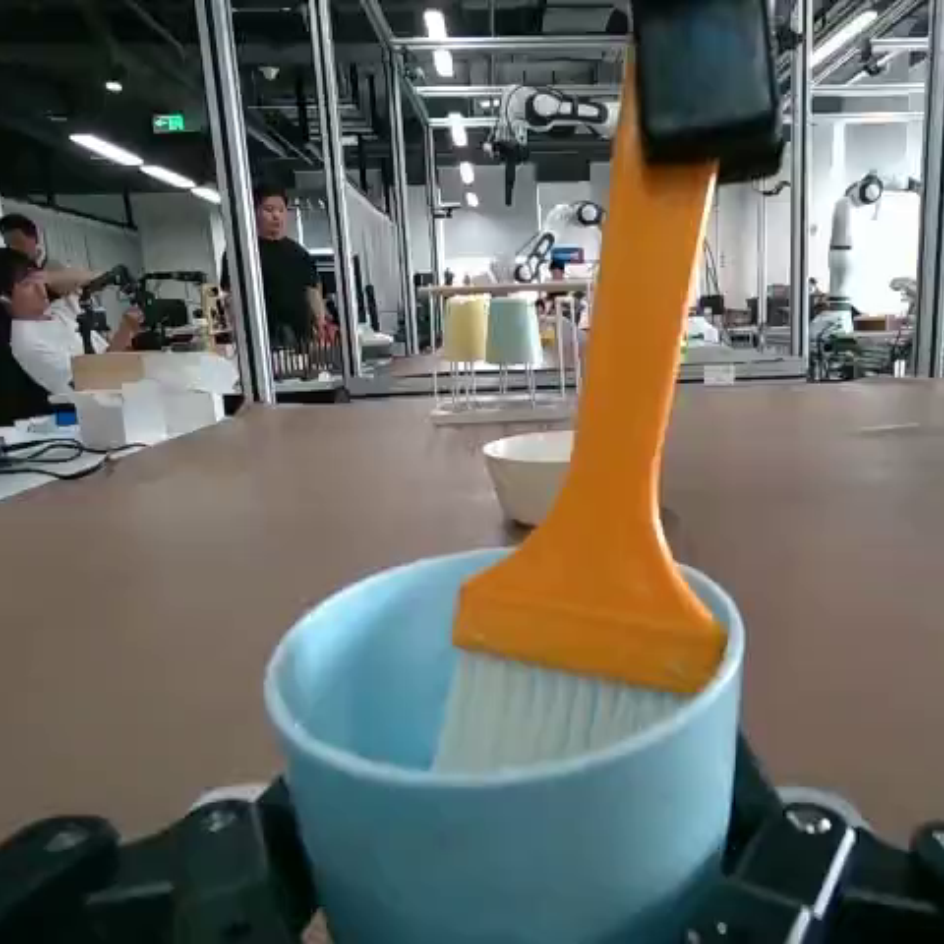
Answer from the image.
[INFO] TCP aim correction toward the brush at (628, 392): 1 inch to the right, 3 inches up.
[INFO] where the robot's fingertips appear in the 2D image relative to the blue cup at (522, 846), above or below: Above.
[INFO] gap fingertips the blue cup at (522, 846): 3 inches.
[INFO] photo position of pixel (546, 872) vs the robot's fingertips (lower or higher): Lower.
